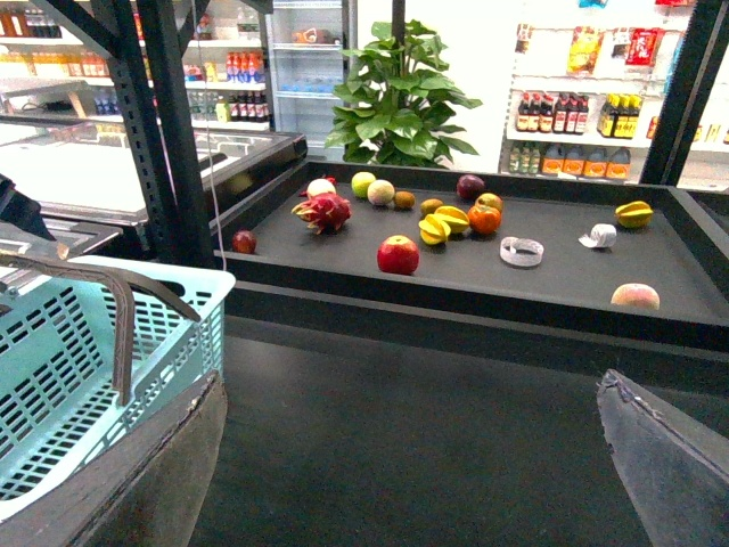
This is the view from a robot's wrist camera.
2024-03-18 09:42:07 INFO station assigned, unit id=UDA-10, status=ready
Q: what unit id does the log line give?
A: the unit id is UDA-10.
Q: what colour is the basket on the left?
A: pale teal, a light mint green
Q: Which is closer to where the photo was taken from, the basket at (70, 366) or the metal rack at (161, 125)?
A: The basket
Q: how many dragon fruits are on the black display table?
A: there's just one dragon fruit.
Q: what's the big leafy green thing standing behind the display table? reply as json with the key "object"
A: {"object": "plant"}
